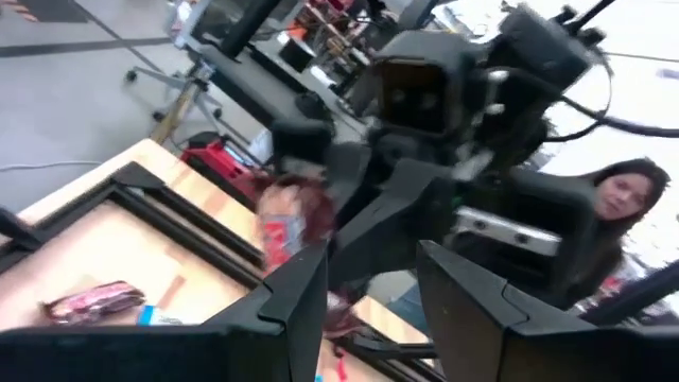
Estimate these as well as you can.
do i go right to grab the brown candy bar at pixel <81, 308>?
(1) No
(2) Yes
1

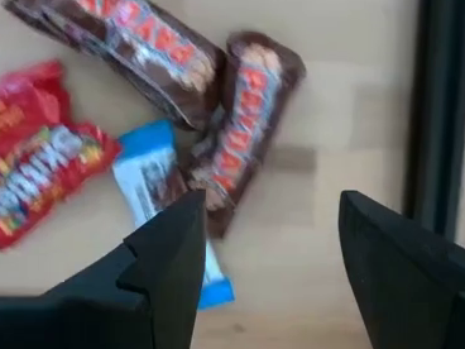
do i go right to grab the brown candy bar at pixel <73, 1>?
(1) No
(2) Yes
1

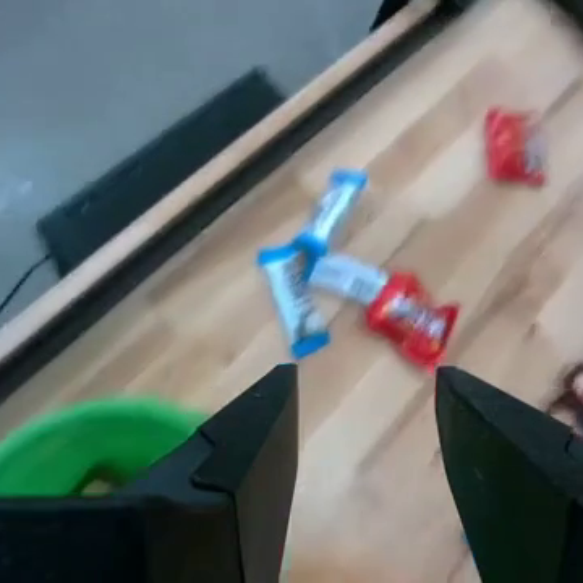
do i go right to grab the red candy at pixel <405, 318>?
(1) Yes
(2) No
1

